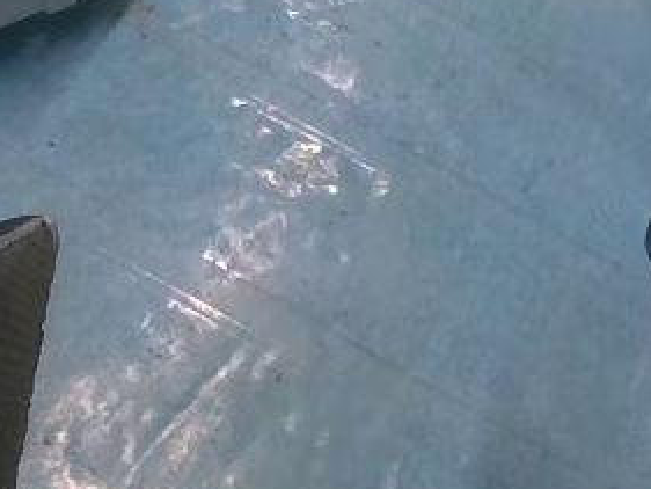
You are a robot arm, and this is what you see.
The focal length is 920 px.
Camera distance of the point at (473,54)?
A: 24 centimetres B: 12 centimetres C: 17 centimetres D: 9 centimetres
Answer: C
Camera distance of the point at (395,249)?
A: 14 centimetres B: 7 centimetres
Answer: A
Camera distance of the point at (116,420)?
A: 11 centimetres B: 19 centimetres C: 34 centimetres D: 6 centimetres
Answer: A
Camera distance of the point at (450,476)?
A: 9 centimetres B: 12 centimetres
Answer: B
Camera distance of the point at (357,117)?
A: 24 centimetres B: 15 centimetres C: 10 centimetres
Answer: B
Camera distance of the point at (325,91)?
A: 10 centimetres B: 15 centimetres
Answer: B
Tell me the distance from the viewpoint to the point at (195,163).
A: 7 centimetres B: 3 centimetres C: 2 centimetres D: 14 centimetres
Answer: D
